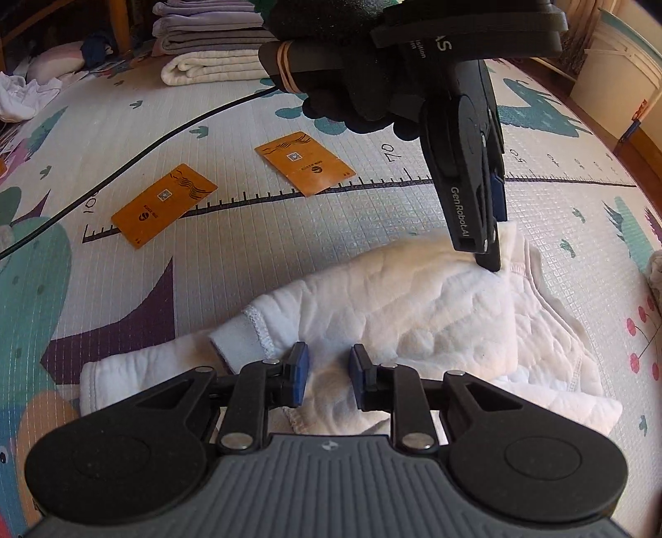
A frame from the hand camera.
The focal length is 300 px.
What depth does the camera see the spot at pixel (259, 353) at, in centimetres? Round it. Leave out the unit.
13
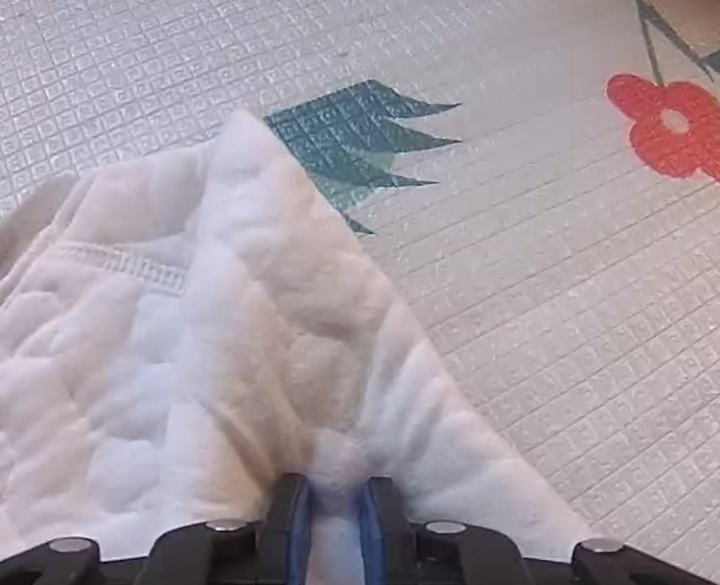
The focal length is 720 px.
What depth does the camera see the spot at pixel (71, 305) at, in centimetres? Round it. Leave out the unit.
16
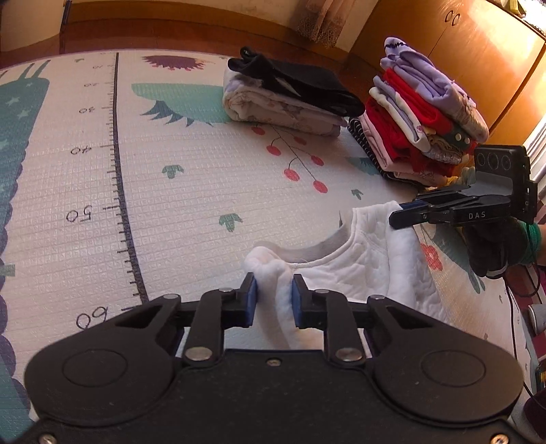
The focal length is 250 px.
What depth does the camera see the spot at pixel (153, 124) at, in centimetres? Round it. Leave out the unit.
29
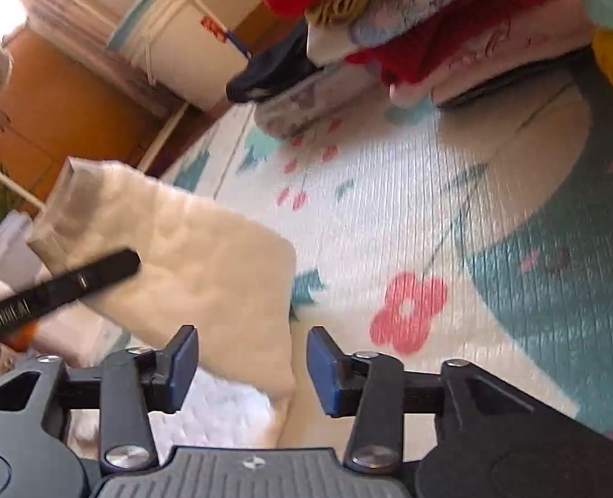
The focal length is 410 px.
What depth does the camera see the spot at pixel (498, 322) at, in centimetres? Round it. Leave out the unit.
22
